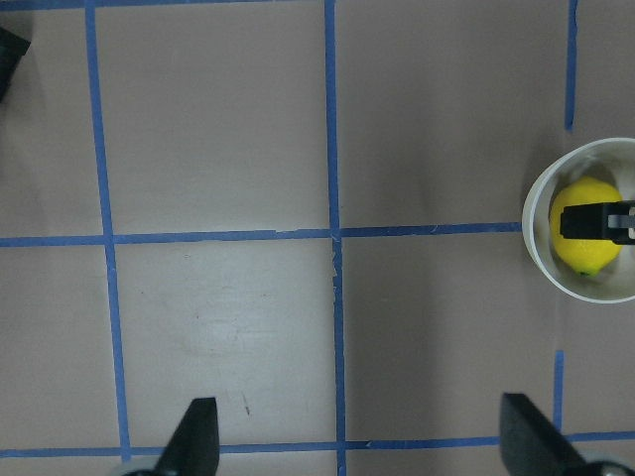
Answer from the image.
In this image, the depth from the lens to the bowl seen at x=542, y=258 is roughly 456 millimeters.
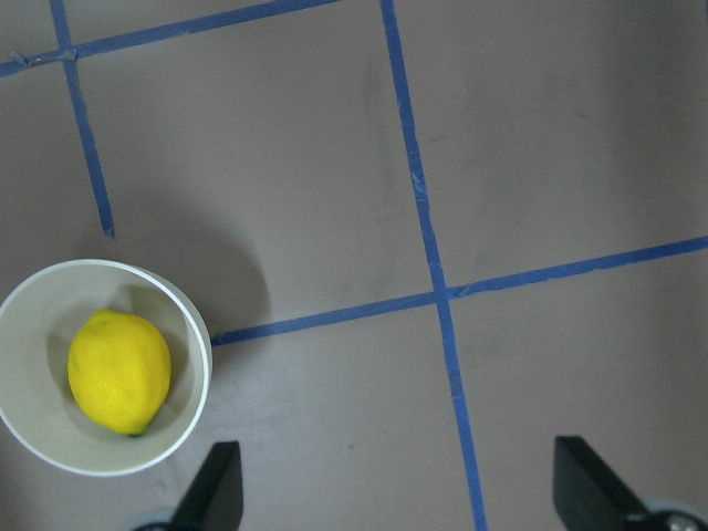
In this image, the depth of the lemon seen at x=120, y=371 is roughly 357 millimeters.
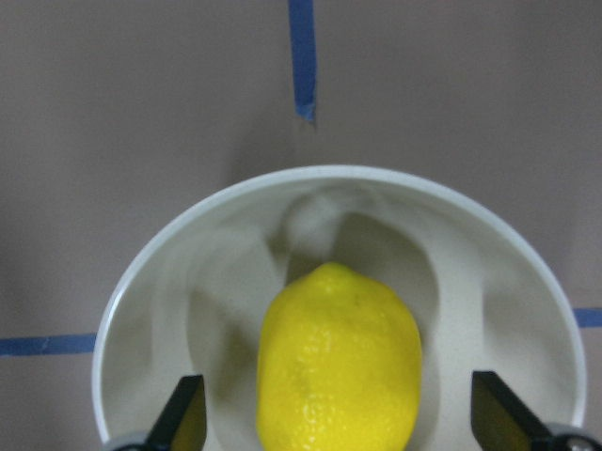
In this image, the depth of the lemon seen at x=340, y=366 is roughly 145 millimeters.
